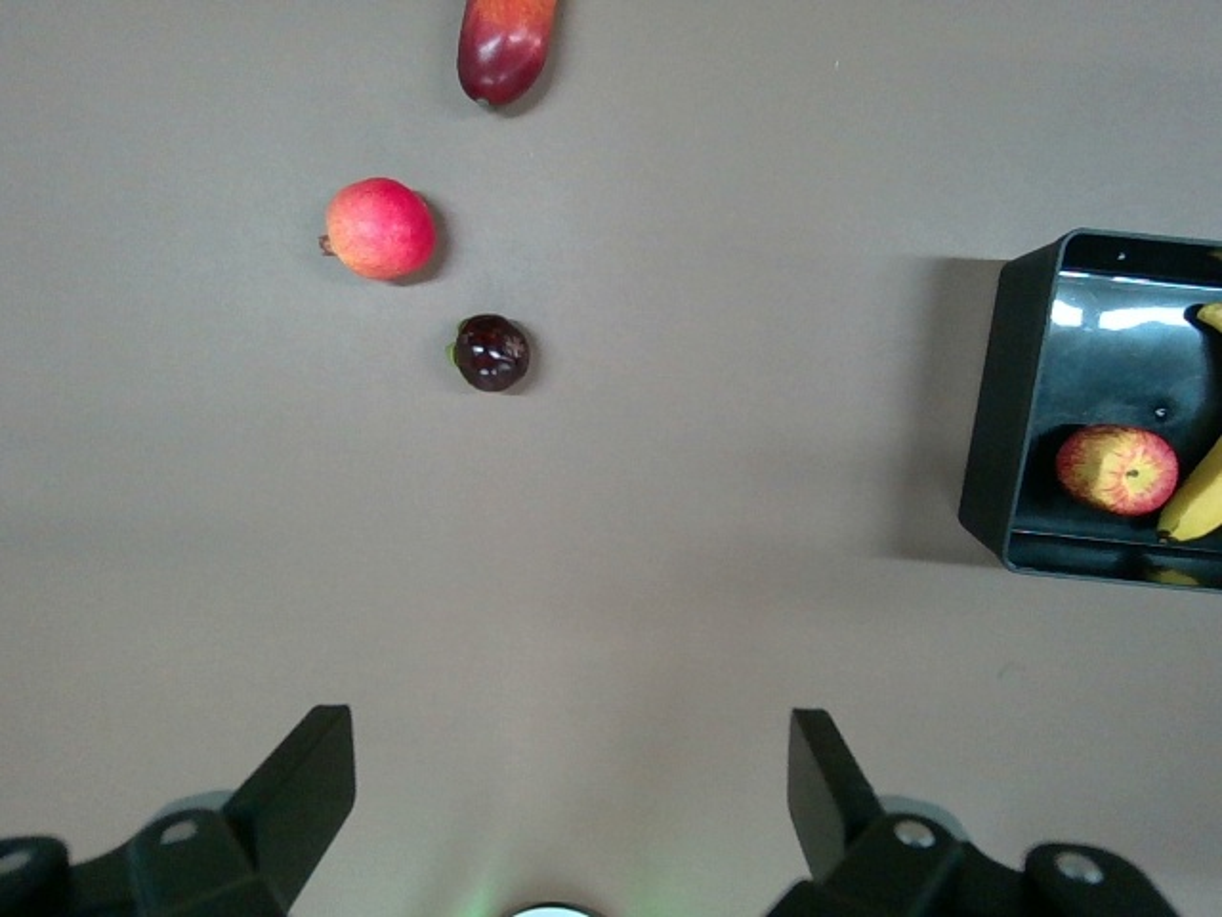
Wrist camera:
With the banana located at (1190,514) as the reference, is the red fruit located at (379,224) down or up on screen?

Up

in this photo, which way does the banana have to slide to end up at the red fruit located at (379,224): right or left?

Left

Which way, right or left, should the box located at (1096,342) be shifted to be centred horizontally in the image?

Left

